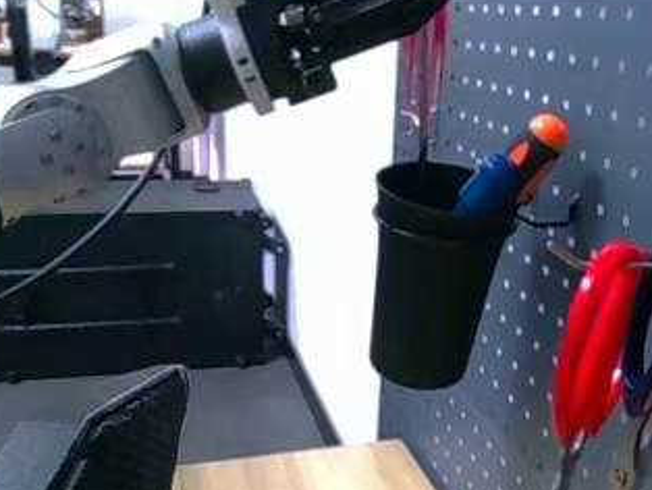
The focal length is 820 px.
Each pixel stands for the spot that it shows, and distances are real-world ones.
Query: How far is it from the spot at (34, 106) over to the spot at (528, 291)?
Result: 28.9 centimetres
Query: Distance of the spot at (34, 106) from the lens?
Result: 40.3 centimetres
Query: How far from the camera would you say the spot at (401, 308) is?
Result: 43.2 centimetres
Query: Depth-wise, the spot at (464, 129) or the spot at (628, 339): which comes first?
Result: The spot at (628, 339)
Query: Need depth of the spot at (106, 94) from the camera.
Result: 41.4 centimetres
